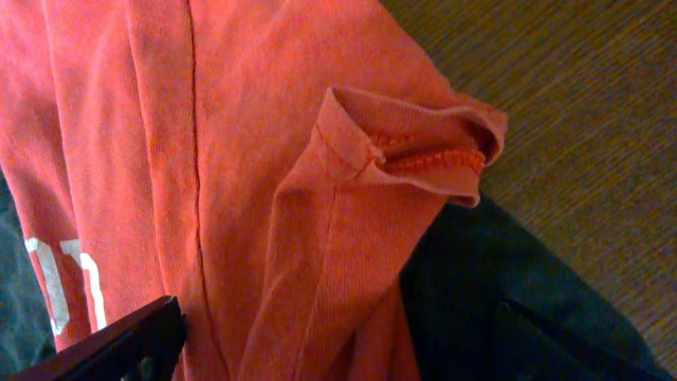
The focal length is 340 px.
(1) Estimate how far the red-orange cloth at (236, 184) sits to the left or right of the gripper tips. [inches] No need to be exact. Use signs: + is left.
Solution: +1
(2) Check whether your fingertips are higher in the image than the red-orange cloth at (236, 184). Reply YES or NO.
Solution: NO
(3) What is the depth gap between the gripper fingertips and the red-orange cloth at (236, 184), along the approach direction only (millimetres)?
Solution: 21
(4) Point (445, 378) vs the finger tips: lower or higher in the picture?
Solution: lower
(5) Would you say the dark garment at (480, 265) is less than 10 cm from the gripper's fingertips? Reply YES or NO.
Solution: YES
